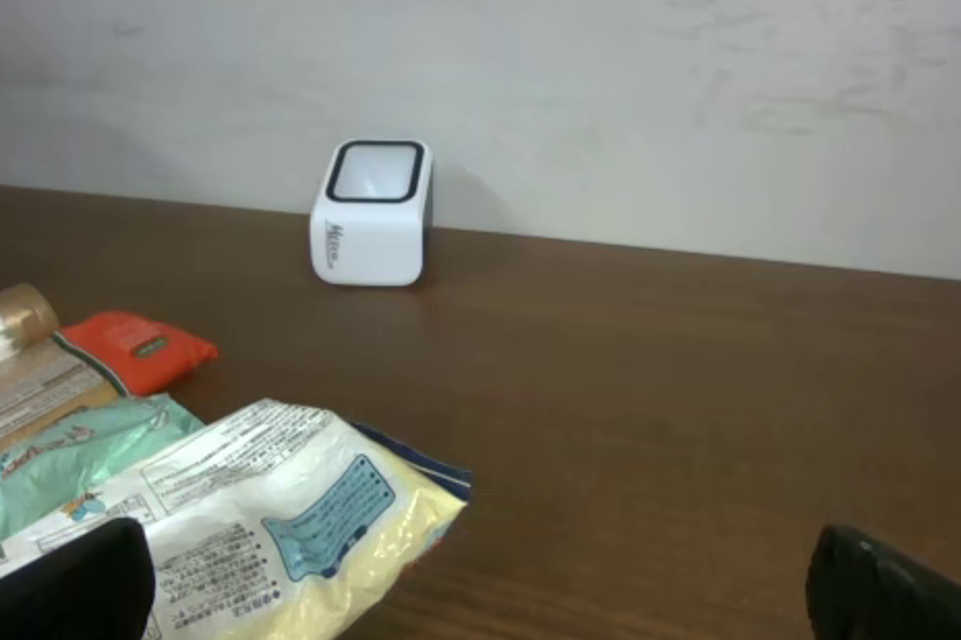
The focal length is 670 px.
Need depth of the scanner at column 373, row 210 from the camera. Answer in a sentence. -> It's roughly 0.530 metres from the lens.
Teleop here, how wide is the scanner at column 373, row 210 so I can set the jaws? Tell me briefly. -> Around 0.094 metres across.
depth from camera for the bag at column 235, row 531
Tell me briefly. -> 0.269 metres.
